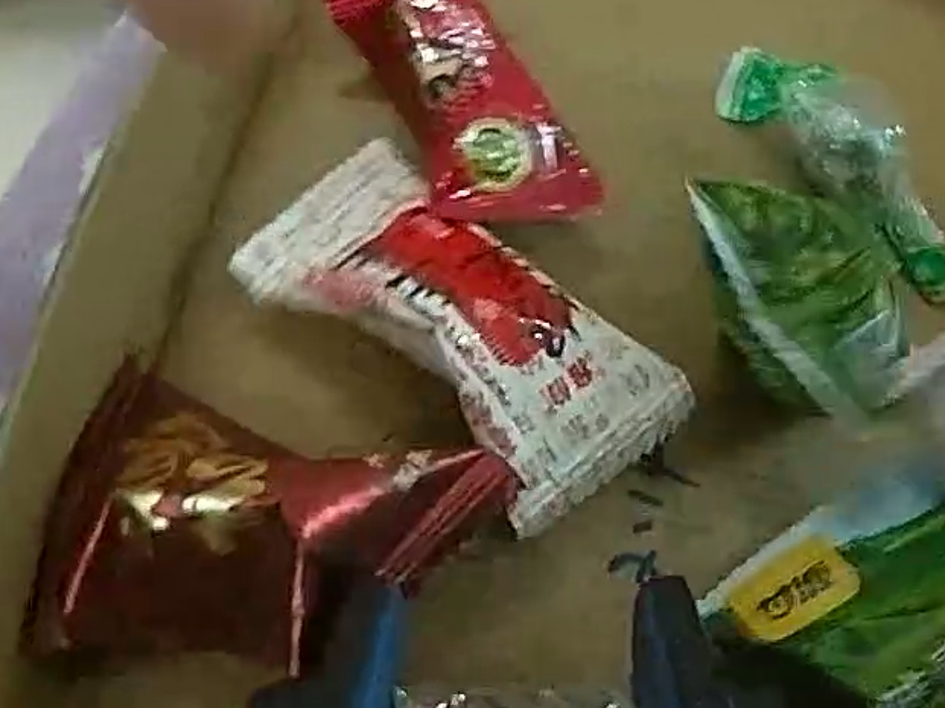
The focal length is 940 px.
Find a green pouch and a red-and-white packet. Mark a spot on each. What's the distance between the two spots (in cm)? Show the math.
Green pouch: pixel (801, 299), depth ≈ 14.3 cm
Red-and-white packet: pixel (472, 328), depth ≈ 14.2 cm
Gap in the image plane ≈ 5.2 cm
Depth gap = 14.3 − 14.2 = 0.1 cm
Distance = √(gap in the image plane² + depth gap²) = √(5.2² + 0.1²) = 5.2 cm
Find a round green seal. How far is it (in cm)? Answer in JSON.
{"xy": [493, 154], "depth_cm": 16.3}
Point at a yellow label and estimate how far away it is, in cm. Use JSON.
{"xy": [792, 594], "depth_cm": 13.6}
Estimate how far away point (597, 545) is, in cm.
15.4
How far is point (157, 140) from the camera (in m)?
0.141
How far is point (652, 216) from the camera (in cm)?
18.6
